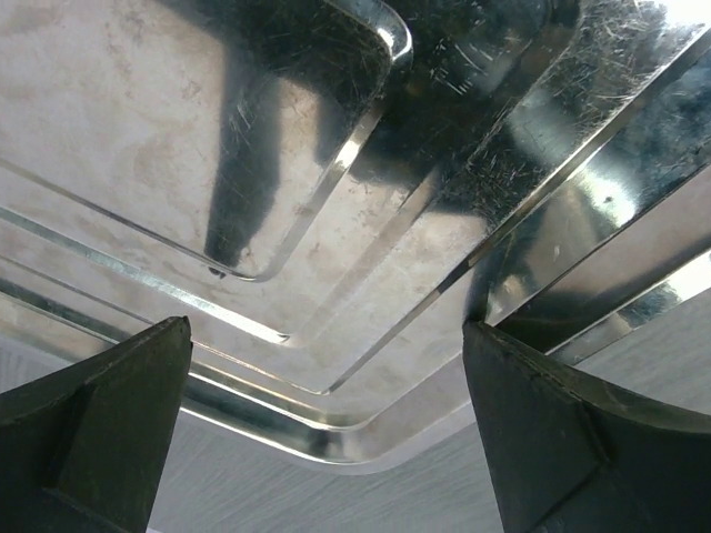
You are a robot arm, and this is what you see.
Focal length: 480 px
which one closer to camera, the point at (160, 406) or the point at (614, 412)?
The point at (614, 412).

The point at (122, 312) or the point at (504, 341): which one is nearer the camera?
The point at (504, 341).

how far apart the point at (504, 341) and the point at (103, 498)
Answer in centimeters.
9.5 cm.

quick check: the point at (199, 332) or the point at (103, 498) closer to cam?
The point at (103, 498).

